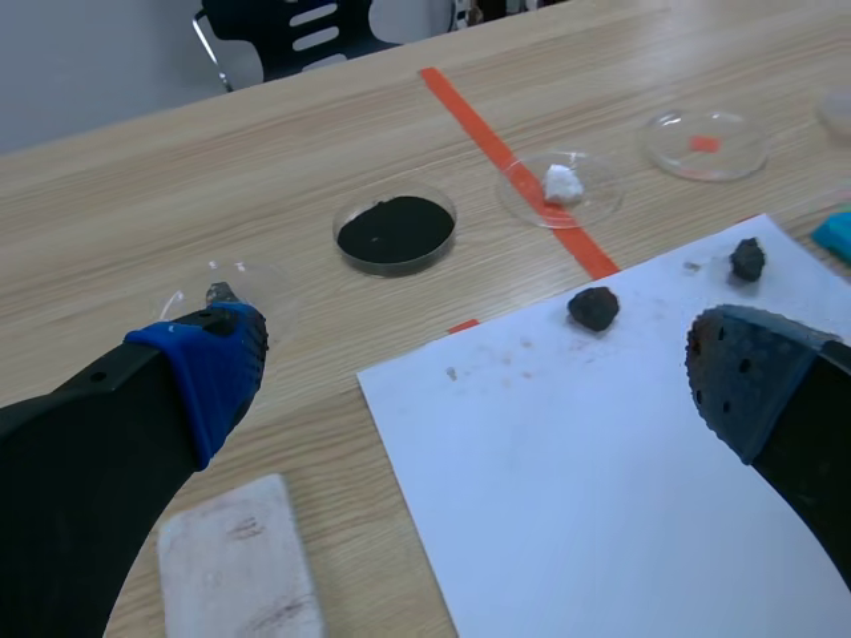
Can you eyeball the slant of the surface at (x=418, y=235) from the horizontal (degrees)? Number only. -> 3
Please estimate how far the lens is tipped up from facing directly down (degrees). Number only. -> 39
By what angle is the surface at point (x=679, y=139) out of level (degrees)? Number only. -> 0
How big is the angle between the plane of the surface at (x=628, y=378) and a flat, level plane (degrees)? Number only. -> 0
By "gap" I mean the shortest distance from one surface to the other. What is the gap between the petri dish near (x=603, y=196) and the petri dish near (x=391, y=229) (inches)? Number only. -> 1.5
